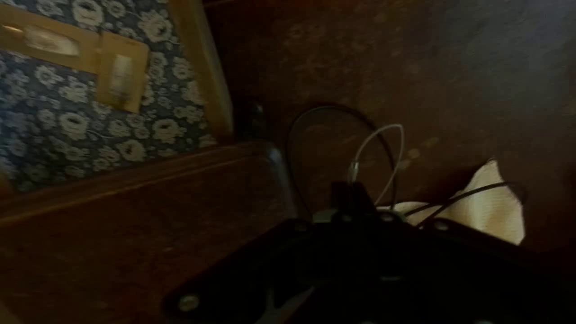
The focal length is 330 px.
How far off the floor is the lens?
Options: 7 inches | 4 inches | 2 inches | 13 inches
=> 13 inches
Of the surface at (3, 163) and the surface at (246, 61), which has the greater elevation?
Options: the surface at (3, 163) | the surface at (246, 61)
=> the surface at (3, 163)
